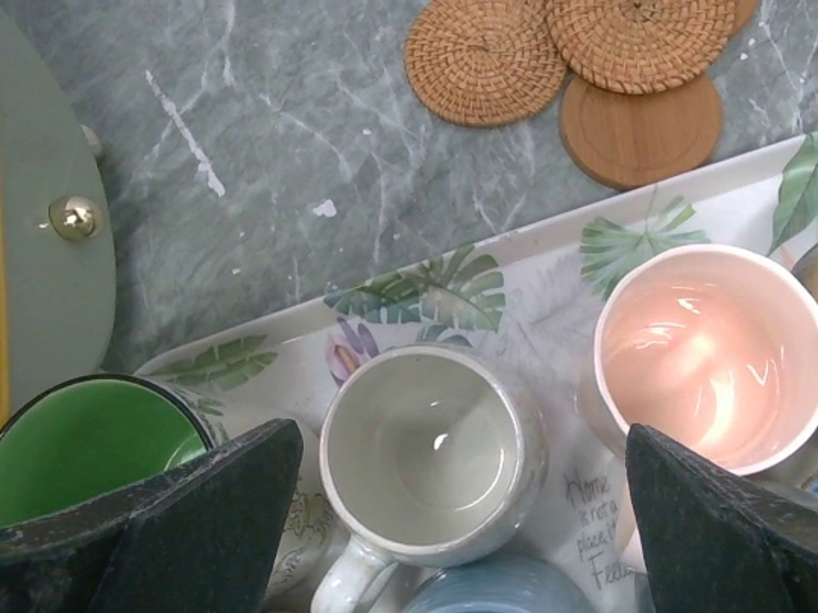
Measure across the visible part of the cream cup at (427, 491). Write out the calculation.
True span ≈ 8.1 cm
Endpoints: (324, 486), (535, 498)
Span in the image = sqrt((535 - 324)^2 + (498 - 486)^2) = 211 px
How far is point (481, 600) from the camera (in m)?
0.213
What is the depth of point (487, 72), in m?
0.349
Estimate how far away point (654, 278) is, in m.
0.237
